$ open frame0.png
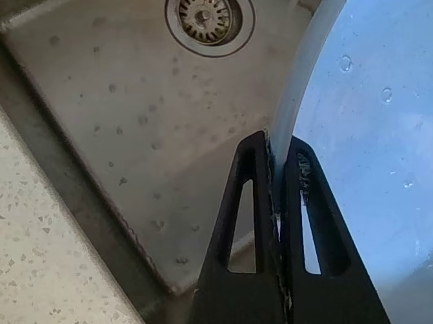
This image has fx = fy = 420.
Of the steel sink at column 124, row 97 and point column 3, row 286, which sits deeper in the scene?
The steel sink at column 124, row 97.

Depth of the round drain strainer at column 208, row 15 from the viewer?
Approximately 54.7 centimeters.

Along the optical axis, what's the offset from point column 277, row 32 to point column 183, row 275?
Approximately -8.5 centimeters.

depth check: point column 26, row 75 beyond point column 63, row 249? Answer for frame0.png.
Yes.

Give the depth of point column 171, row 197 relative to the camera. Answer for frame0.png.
Approximately 49.3 centimeters.

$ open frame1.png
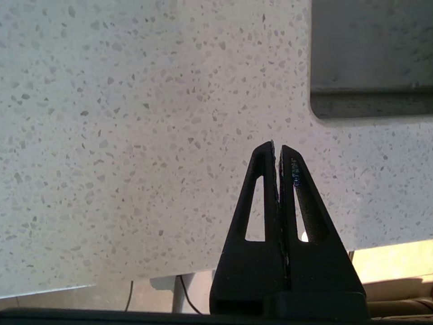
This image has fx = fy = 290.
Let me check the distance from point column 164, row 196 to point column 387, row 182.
Approximately 16.5 centimeters.

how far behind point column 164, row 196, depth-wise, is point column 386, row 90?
Approximately 3.9 centimeters.

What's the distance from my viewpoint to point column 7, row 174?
Approximately 18.3 centimeters.

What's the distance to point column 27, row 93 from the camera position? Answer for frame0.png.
Approximately 45.9 centimeters.

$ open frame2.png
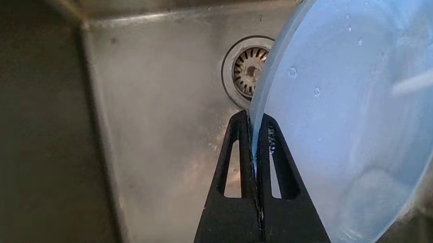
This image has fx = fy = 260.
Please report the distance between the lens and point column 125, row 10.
Approximately 33.1 centimeters.

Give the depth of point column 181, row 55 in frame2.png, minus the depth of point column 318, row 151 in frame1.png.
16.3 centimeters.

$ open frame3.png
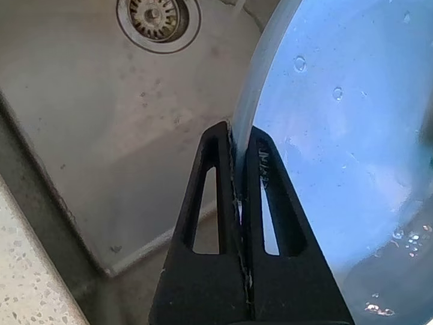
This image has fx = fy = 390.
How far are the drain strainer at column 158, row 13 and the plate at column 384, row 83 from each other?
Approximately 41.3 centimeters.

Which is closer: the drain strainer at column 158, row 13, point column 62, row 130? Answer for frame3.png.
Point column 62, row 130.

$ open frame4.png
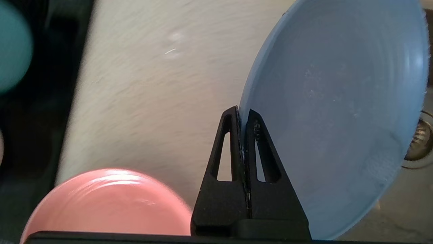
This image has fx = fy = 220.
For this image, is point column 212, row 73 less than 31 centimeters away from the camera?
Yes.

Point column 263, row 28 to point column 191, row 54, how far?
Approximately 8.6 centimeters.

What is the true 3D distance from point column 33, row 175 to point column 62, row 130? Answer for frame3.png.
Approximately 6.3 centimeters.

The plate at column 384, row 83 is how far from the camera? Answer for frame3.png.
Approximately 19.1 centimeters.

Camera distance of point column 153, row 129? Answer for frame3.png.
Approximately 50.3 centimeters.

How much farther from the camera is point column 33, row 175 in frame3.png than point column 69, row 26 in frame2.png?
12.2 centimeters.

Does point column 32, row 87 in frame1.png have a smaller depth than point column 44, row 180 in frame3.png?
Yes.

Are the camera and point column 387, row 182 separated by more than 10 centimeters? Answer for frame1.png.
Yes.

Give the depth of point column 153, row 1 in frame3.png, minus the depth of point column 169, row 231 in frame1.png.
33.4 centimeters.

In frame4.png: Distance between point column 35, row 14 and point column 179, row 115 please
Approximately 21.7 centimeters.

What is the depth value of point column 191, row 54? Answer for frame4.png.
Approximately 24.9 centimeters.

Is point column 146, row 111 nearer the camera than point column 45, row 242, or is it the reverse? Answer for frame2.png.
Point column 45, row 242.

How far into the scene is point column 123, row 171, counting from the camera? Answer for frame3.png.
Approximately 47.9 centimeters.

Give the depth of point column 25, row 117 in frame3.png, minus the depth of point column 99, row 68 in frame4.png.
18.3 centimeters.

